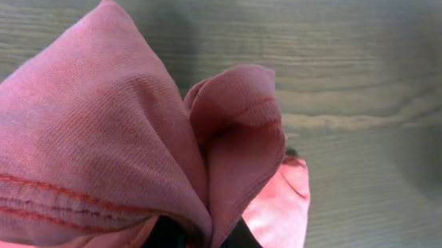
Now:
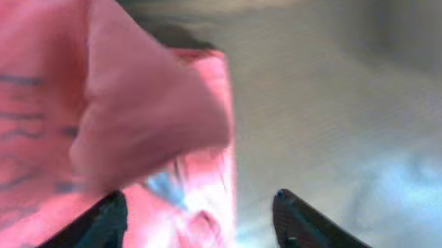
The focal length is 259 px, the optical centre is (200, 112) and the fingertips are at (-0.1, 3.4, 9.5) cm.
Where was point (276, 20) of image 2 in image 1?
[347, 141]
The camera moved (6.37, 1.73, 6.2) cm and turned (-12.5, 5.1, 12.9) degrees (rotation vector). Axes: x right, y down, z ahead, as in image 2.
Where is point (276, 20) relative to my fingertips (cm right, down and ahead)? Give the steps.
In image 1: (347, 141)
Lens distortion: small
With the camera's turn undone = (347, 141) rotated by (12.5, -5.1, -12.9) degrees = (316, 55)
Disparity in x = 316 - 276 = 40 px
Pixels from centre = 316 - 200 = 116 px
Depth = (focal length * move right - pixels from centre * move ahead) / disparity = (259 * 6.37 - 116 * 6.2) / 40 = (1649.83 - 719.2) / 40 = 930.63 / 40 = 23.3 cm
Right of the camera = (x - centre x) * depth / focal length = (276 - 200) * 23.3 / 259 = 6.8 cm
Down from the camera = (y - centre y) * depth / focal length = (20 - 112) * 23.3 / 259 = -8.3 cm
From the fingertips = (right, down, depth) - fingertips = (6.8, -8.3, 23.3) - (-0.1, 3.4, 9.5) = (6.9, -11.7, 13.8) cm
Between the fingers? no
